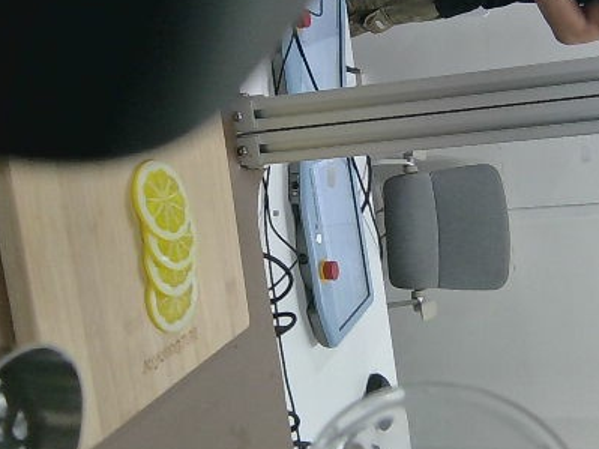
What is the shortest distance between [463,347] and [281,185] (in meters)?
1.90

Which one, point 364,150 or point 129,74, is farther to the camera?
point 364,150

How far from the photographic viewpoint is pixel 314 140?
0.62m

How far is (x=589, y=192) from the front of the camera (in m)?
2.36

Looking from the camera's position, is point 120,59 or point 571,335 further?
point 571,335

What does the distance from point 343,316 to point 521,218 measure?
5.160 feet

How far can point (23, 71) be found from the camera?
8.0 centimetres

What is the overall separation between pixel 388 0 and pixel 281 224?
820 mm

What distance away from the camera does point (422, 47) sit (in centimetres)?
246.1

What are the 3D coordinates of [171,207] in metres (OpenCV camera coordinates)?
(-0.092, -0.013, 0.516)

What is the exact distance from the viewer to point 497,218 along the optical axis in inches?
92.08

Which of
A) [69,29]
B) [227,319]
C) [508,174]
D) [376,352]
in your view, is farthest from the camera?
[508,174]

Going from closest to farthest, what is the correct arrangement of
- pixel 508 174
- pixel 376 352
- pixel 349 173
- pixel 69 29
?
pixel 69 29 → pixel 349 173 → pixel 376 352 → pixel 508 174

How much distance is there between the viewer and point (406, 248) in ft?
7.81

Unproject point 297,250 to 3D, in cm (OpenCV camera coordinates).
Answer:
(-0.2, 3.7, 102.2)

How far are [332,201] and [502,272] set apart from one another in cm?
140.8

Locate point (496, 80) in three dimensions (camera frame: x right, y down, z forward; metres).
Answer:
(0.161, -0.118, 0.552)

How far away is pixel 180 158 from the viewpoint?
54.4 centimetres

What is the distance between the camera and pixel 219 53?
79mm

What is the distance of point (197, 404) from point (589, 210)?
211.1 cm

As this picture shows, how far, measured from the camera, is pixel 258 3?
3.04 inches

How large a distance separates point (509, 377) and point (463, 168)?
0.85 metres

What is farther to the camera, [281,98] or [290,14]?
[281,98]
